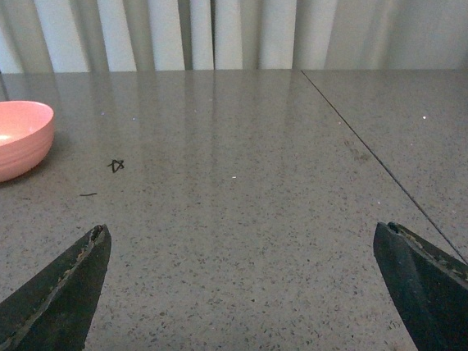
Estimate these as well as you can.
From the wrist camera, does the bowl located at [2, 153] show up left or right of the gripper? Aligning the TCP with the bowl located at [2, 153] requires a shift to the left.
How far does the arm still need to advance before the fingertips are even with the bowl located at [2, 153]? Counting only the direction the gripper points, the bowl located at [2, 153] is ahead of the jaw tips by 189 mm.
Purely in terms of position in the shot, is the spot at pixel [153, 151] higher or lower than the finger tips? In the shot, the spot at pixel [153, 151] appears higher than the finger tips.
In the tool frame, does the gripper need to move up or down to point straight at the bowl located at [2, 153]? To aim directly at the bowl located at [2, 153], the end effector must shift, in its own frame, down.
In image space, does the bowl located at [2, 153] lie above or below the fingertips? In the picture, the bowl located at [2, 153] is above the fingertips.
